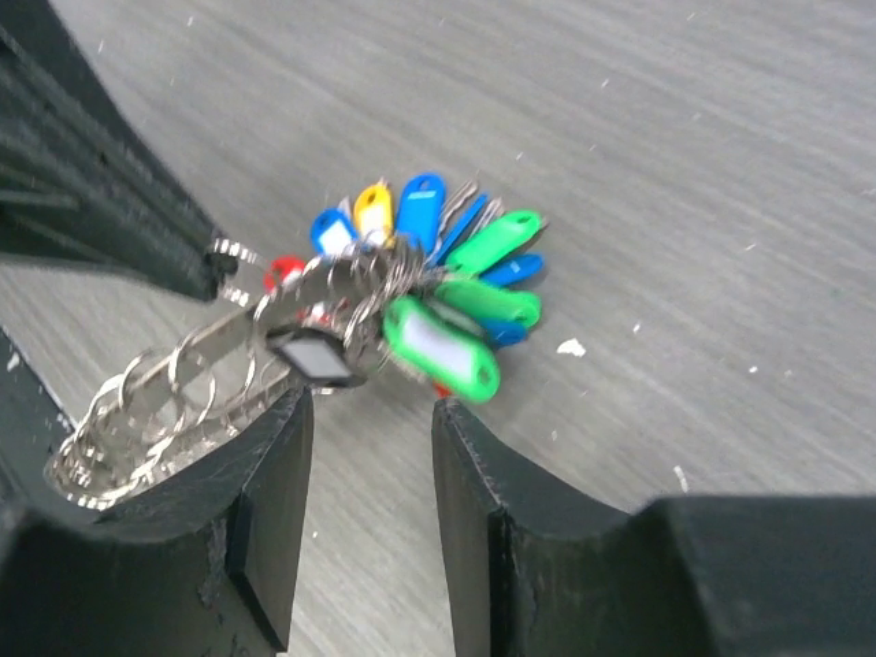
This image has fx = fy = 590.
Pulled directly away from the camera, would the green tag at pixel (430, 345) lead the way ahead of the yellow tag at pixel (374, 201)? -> no
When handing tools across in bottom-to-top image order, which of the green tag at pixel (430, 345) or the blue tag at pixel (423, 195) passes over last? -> the blue tag
